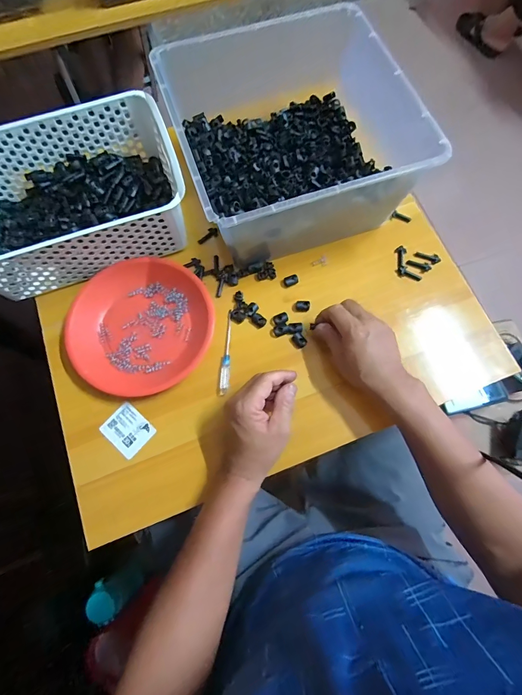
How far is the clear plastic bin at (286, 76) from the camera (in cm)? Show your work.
Opposite edges: (186, 165), (415, 89)
True size: about 34.8 cm
Size in pixels = sqrt((415 - 186)^2 + (165 - 89)^2) = 241 px
Focal length: about 350 px
Depth = focal length * true size / size in pixels = 350 * 34.8 / 241 = 50.5 cm
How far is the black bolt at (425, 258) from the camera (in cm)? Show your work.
Opposite edges: (416, 252), (440, 262)
True size: about 3.9 cm
Size in pixels = sqrt((440 - 416)^2 + (262 - 252)^2) = 26 px
Depth = focal length * true size / size in pixels = 350 * 3.9 / 26 = 52.5 cm
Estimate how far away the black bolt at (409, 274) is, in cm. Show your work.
Opposite edges: (396, 272), (421, 278)
True size: about 3.9 cm
Size in pixels = sqrt((421 - 396)^2 + (278 - 272)^2) = 26 px
Depth = focal length * true size / size in pixels = 350 * 3.9 / 26 = 52.5 cm
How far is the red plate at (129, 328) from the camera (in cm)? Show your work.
Opposite edges: (63, 328), (213, 328)
True size: about 20.7 cm
Size in pixels = 213 - 63 = 150 px
Depth = focal length * true size / size in pixels = 350 * 20.7 / 150 = 48.3 cm
